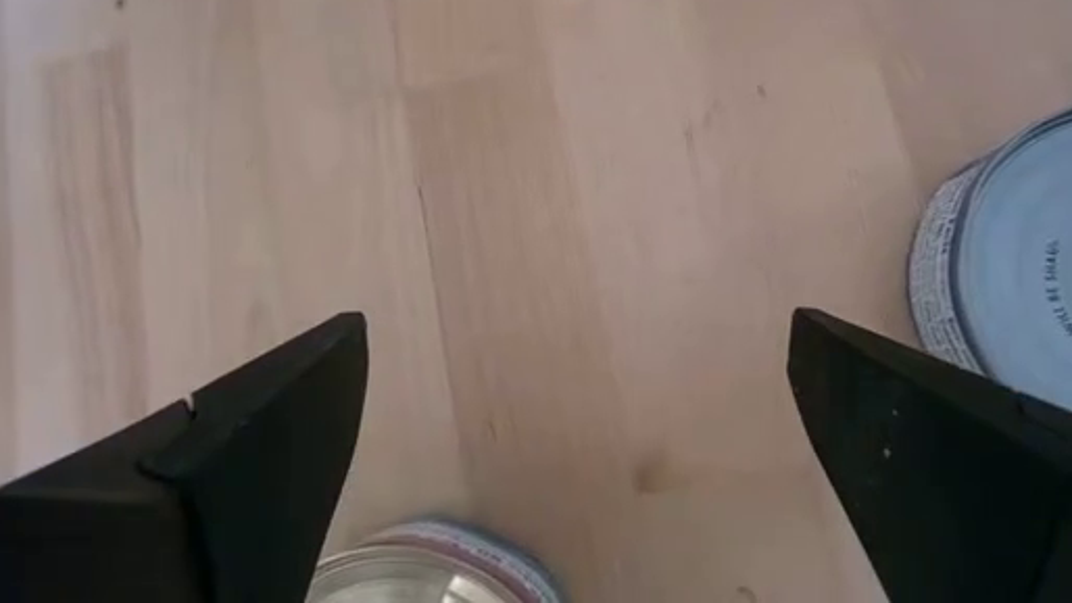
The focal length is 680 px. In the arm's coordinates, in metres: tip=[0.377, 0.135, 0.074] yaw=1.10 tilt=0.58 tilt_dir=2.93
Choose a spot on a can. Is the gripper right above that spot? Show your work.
Can: at (1052, 251)
Where the gripper would land: (607, 352)
Error right in the image ≈ 0.104 m
Error up in the image ≈ 0.023 m
Image right, in the arm's axes = (cos(yaw), sin(yaw)) = (cos(1.10), sin(1.10)) = (0.454, 0.891)
Image up, in the arm's axes = (-sin(yaw), cos(yaw)) = (-0.891, 0.454)
Move = error right · image right + error up · image up = 0.104 · (0.454, 0.891) + 0.023 · (-0.891, 0.454) = (0.027, 0.103) m
Target = tip + move = (0.377, 0.135) + (0.027, 0.103) = (0.404, 0.238) m
Length of the move = √(0.027² + 0.103²) = 0.106 m
Lined up (within 0.02 m)? 0.106 ≥ 0.02, so no
